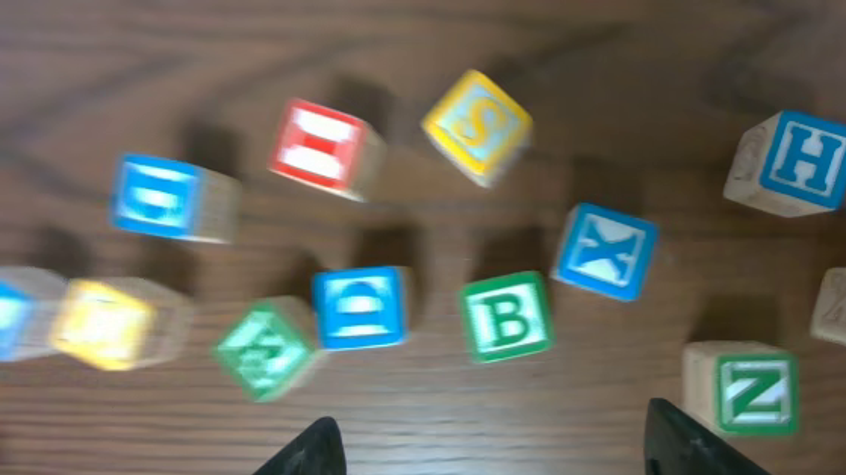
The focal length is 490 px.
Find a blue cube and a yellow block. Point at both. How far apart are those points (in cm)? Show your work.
Blue cube: at (610, 239), depth ≈ 18.1 cm
Yellow block: at (99, 330), depth ≈ 19.2 cm
Gap in the image plane ≈ 20.2 cm
Depth gap = 19.2 - 18.1 = 1.1 cm
Straight-line distance = sqrt(gap in the image plane^2 + depth gap^2) = sqrt(20.2^2 + 1.1^2) = 20.2 cm
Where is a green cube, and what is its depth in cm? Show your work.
Position in the image: (503, 301)
Opposite edges: (464, 326), (549, 308)
Apparent size = sqrt((549 - 464)^2 + (326 - 308)^2) = 87 px
Actual size ≈ 3.2 cm
Depth = focal length * actual size / apparent size = 490 * 3.2 / 87 = 18.0 cm
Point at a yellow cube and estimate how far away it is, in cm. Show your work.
Position in the image: (475, 123)
Opposite edges: (450, 160), (508, 96)
Apparent size = sqrt((508 - 450)^2 + (160 - 96)^2) = 86 px
Actual size ≈ 3.2 cm
Depth = focal length * actual size / apparent size = 490 * 3.2 / 86 = 18.2 cm
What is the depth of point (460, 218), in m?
0.215
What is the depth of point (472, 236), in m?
0.215
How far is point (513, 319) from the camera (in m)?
0.184
